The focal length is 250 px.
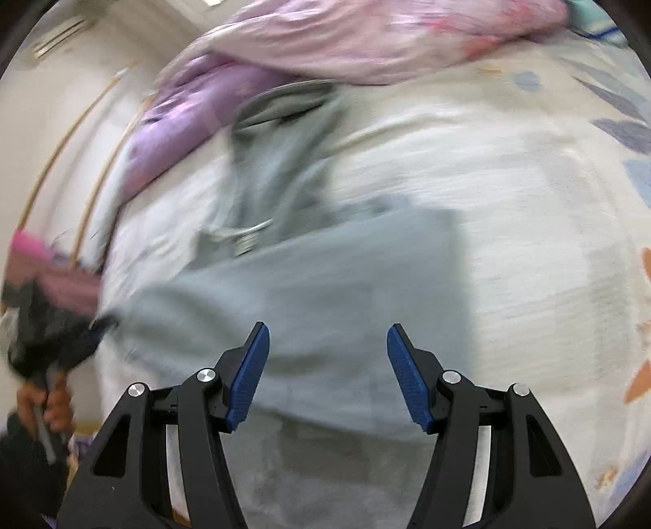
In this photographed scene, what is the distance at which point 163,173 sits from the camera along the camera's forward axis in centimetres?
60.3

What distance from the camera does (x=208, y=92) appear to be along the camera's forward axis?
47.3 centimetres

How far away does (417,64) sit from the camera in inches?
10.64

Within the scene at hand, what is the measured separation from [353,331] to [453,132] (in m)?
0.253

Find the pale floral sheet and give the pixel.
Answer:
(549, 244)

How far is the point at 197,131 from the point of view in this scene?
49.5 centimetres

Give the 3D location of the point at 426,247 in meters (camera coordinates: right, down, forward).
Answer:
(0.091, -0.015, 0.215)

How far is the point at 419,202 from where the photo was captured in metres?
0.236

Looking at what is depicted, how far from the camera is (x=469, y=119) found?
0.235 m

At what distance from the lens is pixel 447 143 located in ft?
0.791

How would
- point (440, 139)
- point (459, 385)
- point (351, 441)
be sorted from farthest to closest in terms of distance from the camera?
point (440, 139), point (351, 441), point (459, 385)

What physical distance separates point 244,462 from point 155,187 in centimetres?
73.5

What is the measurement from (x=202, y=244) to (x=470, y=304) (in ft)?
1.231

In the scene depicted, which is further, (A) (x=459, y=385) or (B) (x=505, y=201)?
(B) (x=505, y=201)

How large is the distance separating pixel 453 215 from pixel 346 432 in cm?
22.5

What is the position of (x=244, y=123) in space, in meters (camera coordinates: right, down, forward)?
(-0.140, -0.243, 0.364)

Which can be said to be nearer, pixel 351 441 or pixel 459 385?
pixel 459 385

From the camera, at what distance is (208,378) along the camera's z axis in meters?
0.071
